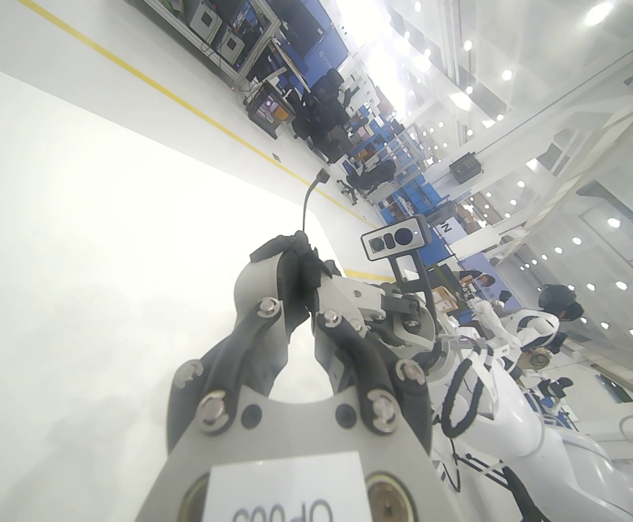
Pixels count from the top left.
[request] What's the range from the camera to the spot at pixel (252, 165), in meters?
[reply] 2.313
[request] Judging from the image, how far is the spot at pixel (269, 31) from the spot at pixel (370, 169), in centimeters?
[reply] 314.1
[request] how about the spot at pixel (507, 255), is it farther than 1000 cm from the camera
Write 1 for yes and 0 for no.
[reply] 0
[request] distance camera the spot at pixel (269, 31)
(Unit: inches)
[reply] 99.1
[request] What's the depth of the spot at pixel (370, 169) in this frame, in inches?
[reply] 195.6
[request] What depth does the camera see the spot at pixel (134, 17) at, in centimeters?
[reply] 204.1
